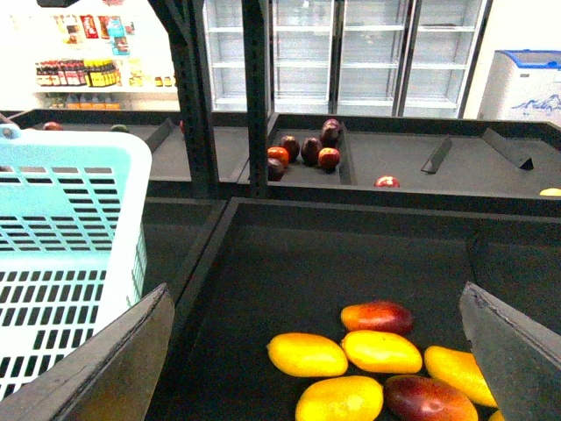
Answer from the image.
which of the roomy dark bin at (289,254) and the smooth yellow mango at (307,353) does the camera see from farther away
the roomy dark bin
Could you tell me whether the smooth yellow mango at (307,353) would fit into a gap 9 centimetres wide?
yes
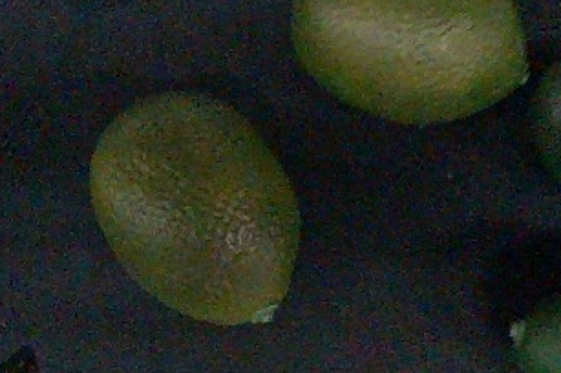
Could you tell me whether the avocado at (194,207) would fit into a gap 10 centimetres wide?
yes
